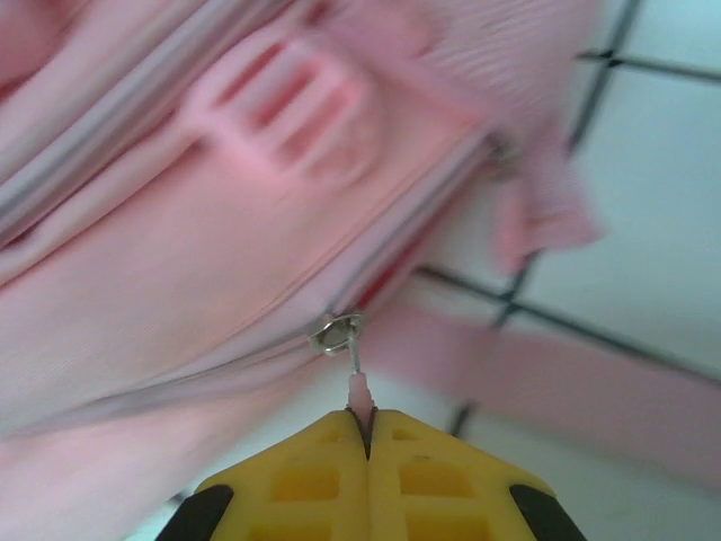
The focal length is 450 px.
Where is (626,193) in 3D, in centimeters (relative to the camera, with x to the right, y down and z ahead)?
(8.6, -2.6, 14.1)

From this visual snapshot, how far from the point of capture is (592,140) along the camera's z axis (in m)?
0.150

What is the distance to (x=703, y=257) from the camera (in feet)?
0.426

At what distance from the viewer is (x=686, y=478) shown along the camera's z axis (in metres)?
0.113

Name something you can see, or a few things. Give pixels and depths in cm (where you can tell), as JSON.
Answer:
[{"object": "loose strap", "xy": [563, 378], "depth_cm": 12.7}, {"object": "metal slider", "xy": [336, 330]}]

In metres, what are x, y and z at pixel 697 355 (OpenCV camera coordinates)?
(0.093, 0.022, 0.122)

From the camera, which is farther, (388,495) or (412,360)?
(412,360)

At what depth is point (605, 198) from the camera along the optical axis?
14.2 cm

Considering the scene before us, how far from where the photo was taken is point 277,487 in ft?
0.224

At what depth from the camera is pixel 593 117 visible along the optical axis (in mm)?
153

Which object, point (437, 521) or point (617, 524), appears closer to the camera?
point (437, 521)

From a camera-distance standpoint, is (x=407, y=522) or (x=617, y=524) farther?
(x=617, y=524)

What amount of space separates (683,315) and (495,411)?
2.37 inches

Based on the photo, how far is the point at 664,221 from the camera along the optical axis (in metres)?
0.136

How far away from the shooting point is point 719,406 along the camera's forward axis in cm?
11.6

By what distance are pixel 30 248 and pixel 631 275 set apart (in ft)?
0.505

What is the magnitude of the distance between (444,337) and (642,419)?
0.188 feet

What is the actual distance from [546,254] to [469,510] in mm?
101
